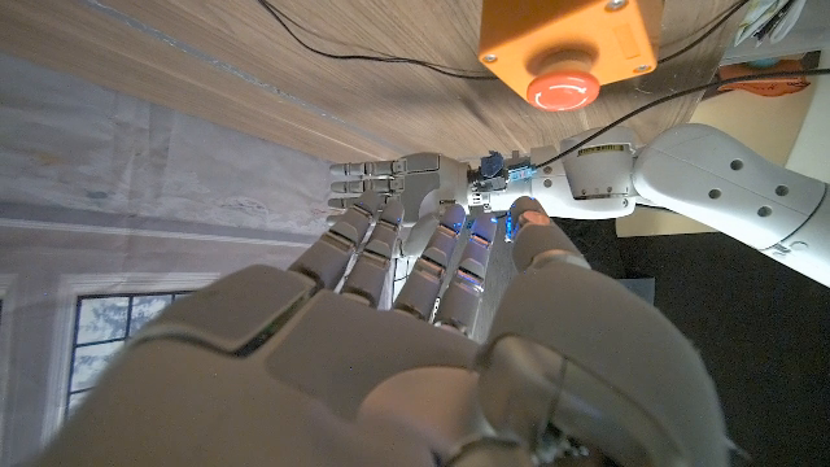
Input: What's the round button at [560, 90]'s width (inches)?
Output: It's about 0.9in across.
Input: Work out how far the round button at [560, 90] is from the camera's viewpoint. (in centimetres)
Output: Around 16.6cm.
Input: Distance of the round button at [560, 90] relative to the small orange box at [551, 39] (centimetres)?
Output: 2.5cm
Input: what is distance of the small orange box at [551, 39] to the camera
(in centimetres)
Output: I'd estimate 15.4cm.
